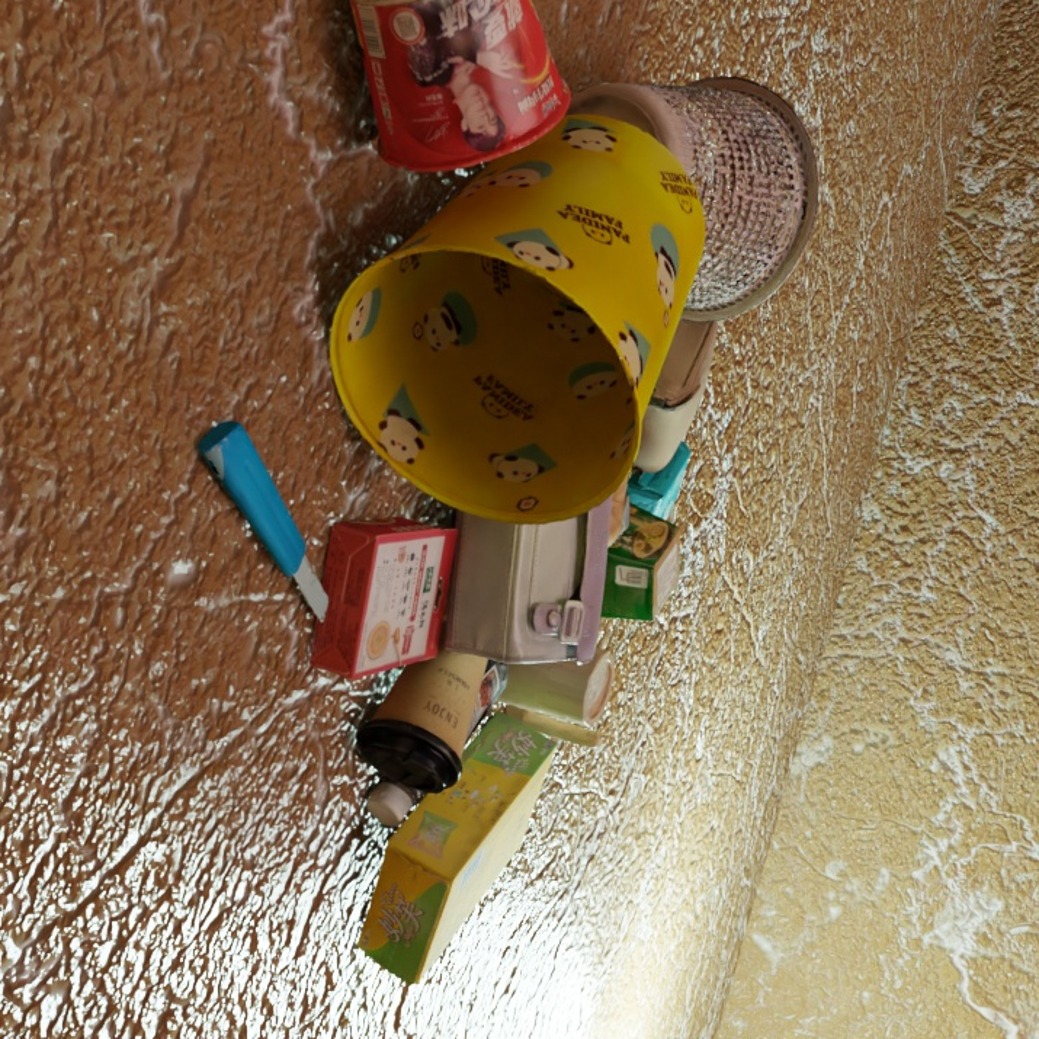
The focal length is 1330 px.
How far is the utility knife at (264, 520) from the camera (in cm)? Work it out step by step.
Opposite edges: (212, 427), (328, 602)
Physical span across the view ≈ 14.4 cm
Apparent span = √((328 - 212)² + (602 - 427)²) = 210 px
Distance from the camera = focal length × physical span / apparent span = 1330 × 14.4 / 210 = 91.2 cm
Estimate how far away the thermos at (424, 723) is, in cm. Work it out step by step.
Opposite edges: (453, 652), (396, 784)
Physical span across the view ≈ 12.2 cm
Apparent span = √((453 - 396)² + (784 - 652)²) = 144 px
Distance from the camera = focal length × physical span / apparent span = 1330 × 12.2 / 144 = 112.7 cm
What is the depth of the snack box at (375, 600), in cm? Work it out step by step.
Opposite edges: (382, 521), (358, 679)
Physical span across the view ≈ 12.6 cm
Apparent span = √((382 - 358)² + (679 - 521)²) = 160 px
Distance from the camera = focal length × physical span / apparent span = 1330 × 12.6 / 160 = 104.7 cm
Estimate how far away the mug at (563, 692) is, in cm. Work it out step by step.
Opposite edges: (499, 696), (609, 696)
Physical span across the view ≈ 11.2 cm
Apparent span = 609 - 499 = 110 px
Distance from the camera = focal length × physical span / apparent span = 1330 × 11.2 / 110 = 135.4 cm
